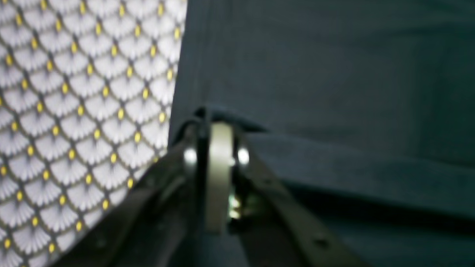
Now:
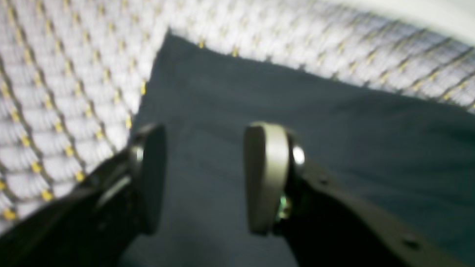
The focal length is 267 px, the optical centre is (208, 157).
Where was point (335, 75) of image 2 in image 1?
out of view
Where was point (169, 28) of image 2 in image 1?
out of view
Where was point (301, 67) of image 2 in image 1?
out of view
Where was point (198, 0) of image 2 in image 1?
out of view
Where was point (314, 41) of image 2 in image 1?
out of view
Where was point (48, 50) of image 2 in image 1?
out of view
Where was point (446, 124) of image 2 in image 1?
out of view
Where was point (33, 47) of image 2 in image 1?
out of view
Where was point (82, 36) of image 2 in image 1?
out of view
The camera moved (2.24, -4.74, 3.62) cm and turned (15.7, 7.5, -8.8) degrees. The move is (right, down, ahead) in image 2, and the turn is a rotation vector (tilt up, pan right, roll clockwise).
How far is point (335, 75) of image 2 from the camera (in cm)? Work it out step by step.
Same point in image 1: out of view, so can't triangulate
Depth ≈ 29.1 cm
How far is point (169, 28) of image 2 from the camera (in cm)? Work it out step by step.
Same point in image 1: out of view, so can't triangulate
Depth ≈ 29.4 cm
